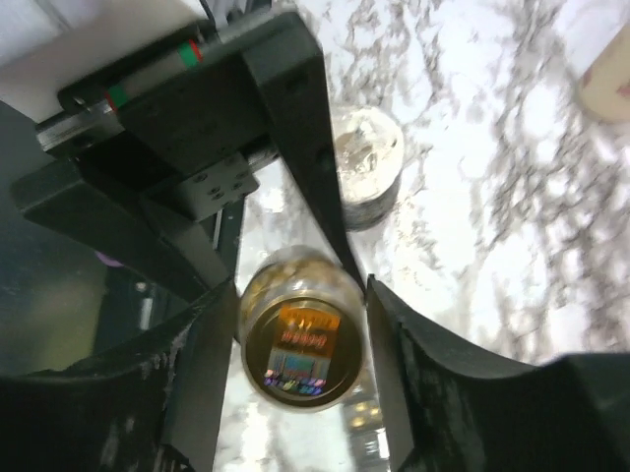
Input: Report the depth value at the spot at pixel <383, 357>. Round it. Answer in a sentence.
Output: The z-distance from the camera to the spot at pixel <383, 357> is 0.12 m.
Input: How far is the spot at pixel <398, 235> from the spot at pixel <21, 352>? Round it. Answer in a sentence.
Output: The segment joining the spot at pixel <398, 235> and the spot at pixel <21, 352> has a length of 0.46 m.
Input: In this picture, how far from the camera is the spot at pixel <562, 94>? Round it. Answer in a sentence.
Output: From the viewpoint of this photo, the spot at pixel <562, 94> is 0.46 m away.
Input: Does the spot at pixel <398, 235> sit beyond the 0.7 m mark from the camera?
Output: no
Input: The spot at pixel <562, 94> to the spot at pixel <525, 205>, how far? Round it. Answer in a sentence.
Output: A string stretched from the spot at pixel <562, 94> to the spot at pixel <525, 205> would measure 0.15 m.
